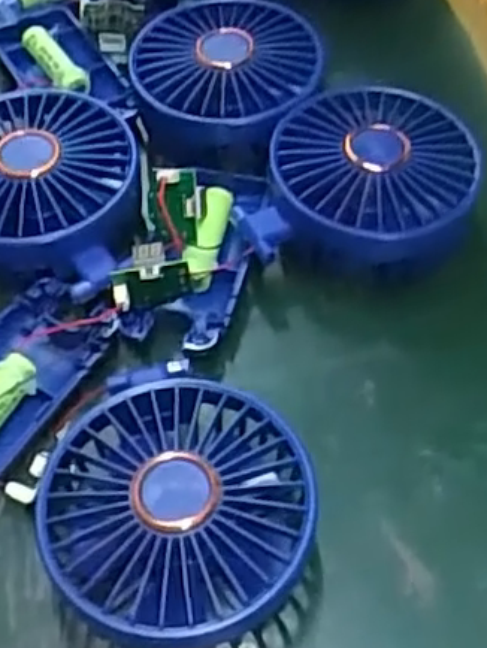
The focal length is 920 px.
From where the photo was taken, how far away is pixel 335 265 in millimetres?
371

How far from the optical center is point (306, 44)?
1.369 feet

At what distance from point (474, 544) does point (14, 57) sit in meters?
0.326

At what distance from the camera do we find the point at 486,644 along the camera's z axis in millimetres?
302

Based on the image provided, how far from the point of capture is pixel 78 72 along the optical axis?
0.455 m

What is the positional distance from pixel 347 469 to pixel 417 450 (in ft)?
0.090

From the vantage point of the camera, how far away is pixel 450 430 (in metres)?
0.343

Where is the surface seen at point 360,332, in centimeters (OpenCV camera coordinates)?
(4.9, 0.3, 37.9)

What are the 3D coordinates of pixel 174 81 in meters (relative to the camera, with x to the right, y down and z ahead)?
(-0.031, -0.110, 0.414)

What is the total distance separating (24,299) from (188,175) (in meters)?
0.083

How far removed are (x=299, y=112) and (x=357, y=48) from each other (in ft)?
0.492

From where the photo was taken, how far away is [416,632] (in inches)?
12.02

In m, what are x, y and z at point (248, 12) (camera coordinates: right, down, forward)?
(0.003, -0.145, 0.426)

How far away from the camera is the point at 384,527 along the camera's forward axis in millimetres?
323

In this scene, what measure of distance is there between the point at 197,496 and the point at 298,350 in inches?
4.23

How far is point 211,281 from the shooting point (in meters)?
0.381

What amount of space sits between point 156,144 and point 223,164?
5.7 cm

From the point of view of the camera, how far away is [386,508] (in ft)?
1.073
